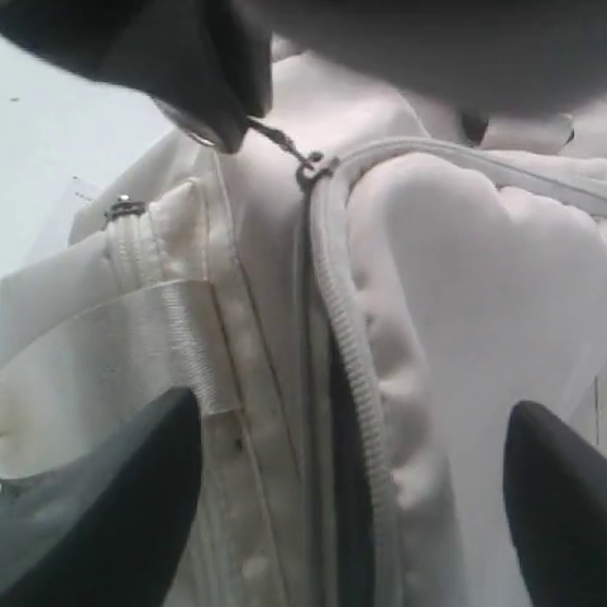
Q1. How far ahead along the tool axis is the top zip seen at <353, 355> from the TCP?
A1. 0.7 inches

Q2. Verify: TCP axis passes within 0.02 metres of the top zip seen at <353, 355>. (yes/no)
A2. yes

